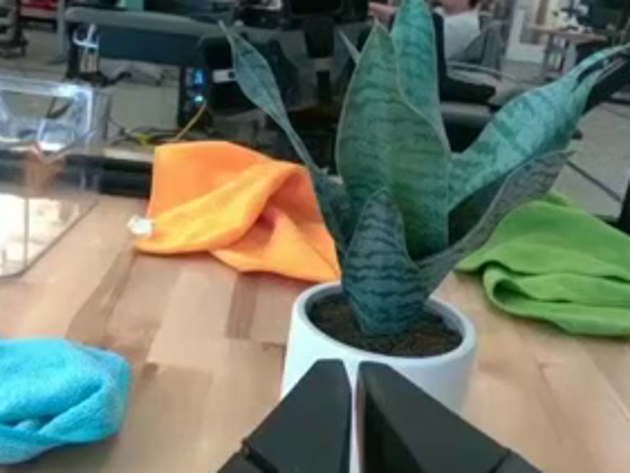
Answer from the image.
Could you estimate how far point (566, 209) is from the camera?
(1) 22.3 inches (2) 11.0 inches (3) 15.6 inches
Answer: (1) 22.3 inches
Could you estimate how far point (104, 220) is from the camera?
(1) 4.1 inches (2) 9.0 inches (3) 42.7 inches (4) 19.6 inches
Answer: (4) 19.6 inches
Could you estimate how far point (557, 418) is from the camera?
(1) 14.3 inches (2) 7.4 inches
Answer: (1) 14.3 inches
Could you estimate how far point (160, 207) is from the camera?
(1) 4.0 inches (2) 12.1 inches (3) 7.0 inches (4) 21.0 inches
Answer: (4) 21.0 inches
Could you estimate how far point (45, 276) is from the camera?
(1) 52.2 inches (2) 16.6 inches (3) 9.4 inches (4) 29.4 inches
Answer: (2) 16.6 inches
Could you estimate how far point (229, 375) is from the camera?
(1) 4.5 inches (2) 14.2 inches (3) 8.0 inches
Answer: (2) 14.2 inches
